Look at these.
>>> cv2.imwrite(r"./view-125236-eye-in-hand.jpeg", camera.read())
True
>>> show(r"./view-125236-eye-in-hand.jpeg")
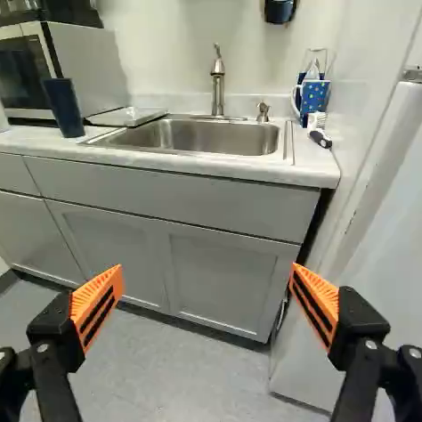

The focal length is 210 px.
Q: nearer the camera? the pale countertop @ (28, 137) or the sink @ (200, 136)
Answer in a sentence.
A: From the camera's viewpoint, the closer of the pale countertop @ (28, 137) and the sink @ (200, 136) is the pale countertop.
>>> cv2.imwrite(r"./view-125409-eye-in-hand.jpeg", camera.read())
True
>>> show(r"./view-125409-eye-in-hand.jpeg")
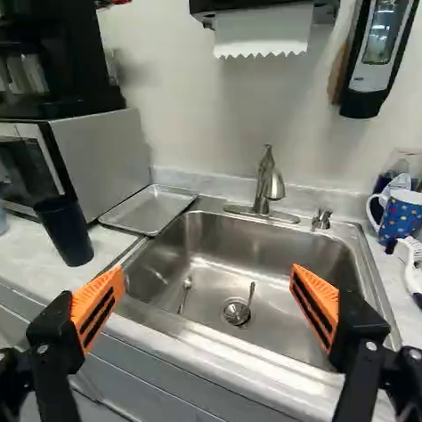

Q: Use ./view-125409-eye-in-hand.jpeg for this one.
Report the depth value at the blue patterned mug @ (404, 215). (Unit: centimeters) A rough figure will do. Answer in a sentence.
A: Measured from the camera, the blue patterned mug @ (404, 215) is 52 centimetres away.
